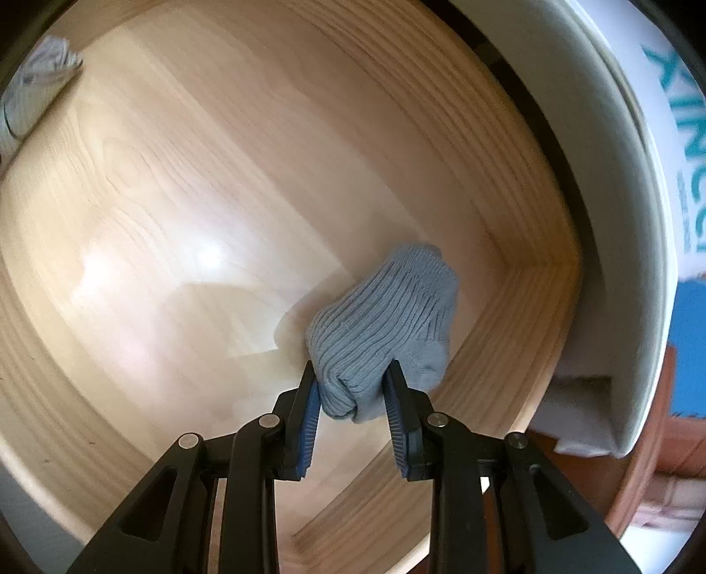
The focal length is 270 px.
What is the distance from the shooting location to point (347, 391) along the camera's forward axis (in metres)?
0.102

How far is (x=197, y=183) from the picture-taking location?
10.8cm

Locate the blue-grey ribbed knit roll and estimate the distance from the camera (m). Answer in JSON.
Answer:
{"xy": [388, 327], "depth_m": 0.113}

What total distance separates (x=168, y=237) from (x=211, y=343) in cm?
5.4

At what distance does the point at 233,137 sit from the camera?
0.114 meters

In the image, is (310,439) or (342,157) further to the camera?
(342,157)

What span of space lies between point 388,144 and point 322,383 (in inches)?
5.65

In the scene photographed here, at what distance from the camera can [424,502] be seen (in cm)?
12.3

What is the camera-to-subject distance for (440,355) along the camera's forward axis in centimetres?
12.6

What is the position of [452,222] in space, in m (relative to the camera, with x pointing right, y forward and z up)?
(0.068, 0.173, 0.053)

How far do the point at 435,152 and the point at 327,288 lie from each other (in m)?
0.125

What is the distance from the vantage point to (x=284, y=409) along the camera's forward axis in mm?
85

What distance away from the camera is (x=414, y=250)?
0.125 m

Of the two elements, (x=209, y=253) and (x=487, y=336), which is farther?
(x=487, y=336)

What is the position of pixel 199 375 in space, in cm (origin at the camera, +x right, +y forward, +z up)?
(-7.3, 11.1, -3.6)

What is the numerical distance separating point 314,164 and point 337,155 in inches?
0.62

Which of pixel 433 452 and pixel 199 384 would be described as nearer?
pixel 433 452

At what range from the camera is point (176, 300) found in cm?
10.7
